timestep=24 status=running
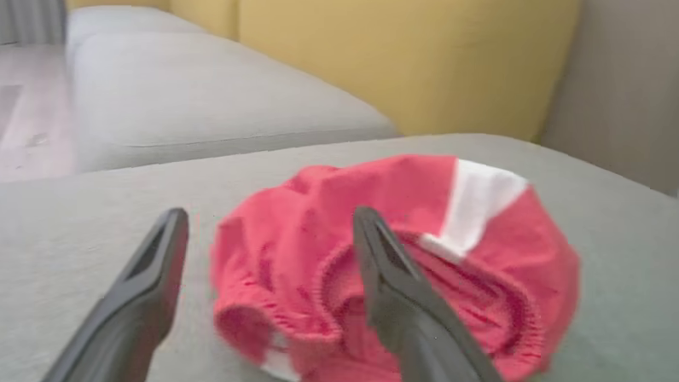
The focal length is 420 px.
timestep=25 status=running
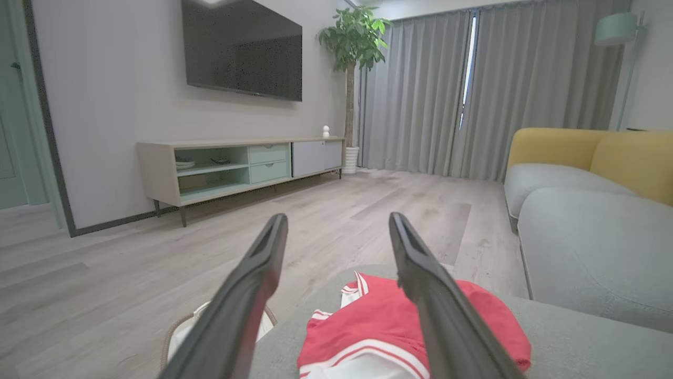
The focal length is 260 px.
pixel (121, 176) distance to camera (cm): 156.8
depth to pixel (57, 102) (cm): 125.5
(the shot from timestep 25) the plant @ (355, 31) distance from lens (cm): 278.9
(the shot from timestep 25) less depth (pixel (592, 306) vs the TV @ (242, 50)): pixel (592, 306)
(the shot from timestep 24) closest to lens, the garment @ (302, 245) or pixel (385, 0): garment @ (302, 245)
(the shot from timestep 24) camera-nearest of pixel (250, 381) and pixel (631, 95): pixel (250, 381)
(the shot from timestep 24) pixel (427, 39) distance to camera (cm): 80.9
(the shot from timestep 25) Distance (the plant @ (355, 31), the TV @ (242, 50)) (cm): 139.9
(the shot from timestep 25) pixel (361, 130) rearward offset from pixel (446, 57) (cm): 75.8
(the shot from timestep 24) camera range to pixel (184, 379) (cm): 19.4
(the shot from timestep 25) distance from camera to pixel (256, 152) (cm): 196.1
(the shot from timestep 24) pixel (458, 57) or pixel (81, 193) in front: pixel (81, 193)
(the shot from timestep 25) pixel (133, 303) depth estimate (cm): 90.9
